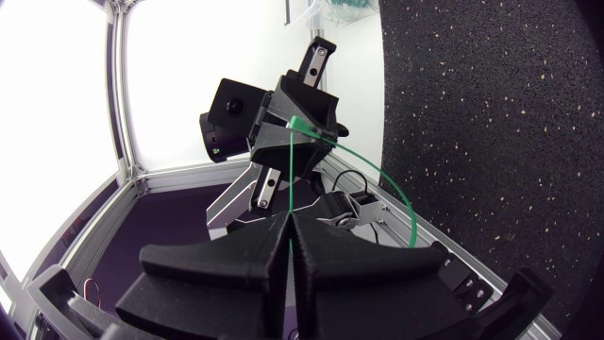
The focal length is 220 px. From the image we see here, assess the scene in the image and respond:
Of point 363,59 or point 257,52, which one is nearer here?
point 363,59

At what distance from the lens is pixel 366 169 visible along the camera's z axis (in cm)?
58.1

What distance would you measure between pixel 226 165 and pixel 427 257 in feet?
2.48

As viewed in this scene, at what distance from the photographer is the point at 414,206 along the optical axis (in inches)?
15.13

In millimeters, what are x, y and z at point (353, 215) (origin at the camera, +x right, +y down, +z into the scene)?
(135, 126, 457)

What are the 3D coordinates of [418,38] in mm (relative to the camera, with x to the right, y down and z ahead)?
(228, -220, 295)

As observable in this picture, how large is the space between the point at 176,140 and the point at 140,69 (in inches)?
12.17

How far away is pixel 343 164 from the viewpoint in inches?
26.74

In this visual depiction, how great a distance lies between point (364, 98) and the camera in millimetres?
537

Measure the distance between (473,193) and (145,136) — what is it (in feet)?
3.08

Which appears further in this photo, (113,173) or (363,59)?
(113,173)

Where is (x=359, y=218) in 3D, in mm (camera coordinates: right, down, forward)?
(149, 134, 457)

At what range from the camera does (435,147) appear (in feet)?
1.04

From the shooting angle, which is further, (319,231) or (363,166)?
(363,166)

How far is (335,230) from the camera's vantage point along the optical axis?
0.235 ft

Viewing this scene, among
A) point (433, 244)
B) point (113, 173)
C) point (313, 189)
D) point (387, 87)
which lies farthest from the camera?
point (313, 189)

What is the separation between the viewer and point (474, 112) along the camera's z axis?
22.6 cm

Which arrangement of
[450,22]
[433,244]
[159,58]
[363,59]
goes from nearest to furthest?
[450,22] < [433,244] < [363,59] < [159,58]

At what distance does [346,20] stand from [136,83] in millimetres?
730

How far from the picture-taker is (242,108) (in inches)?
8.47

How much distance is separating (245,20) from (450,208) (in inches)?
31.84

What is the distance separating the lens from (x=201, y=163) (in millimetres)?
749

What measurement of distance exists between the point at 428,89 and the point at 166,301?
413 mm
